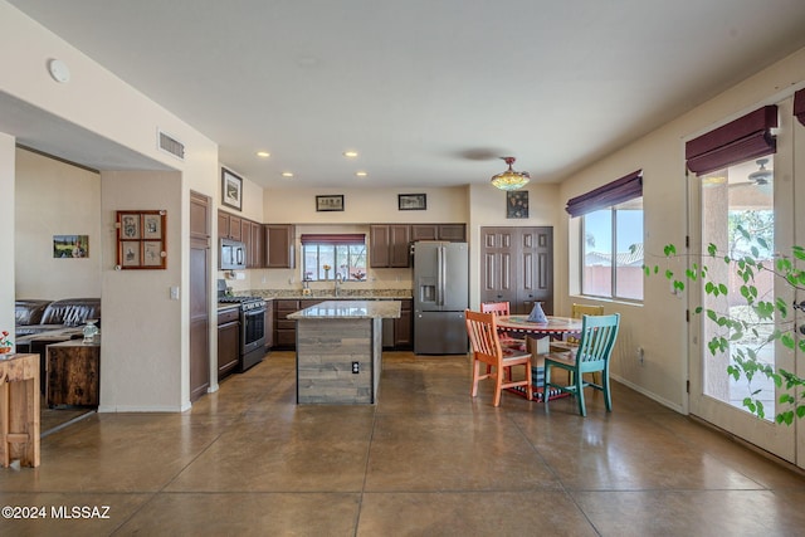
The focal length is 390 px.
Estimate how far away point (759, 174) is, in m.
2.781
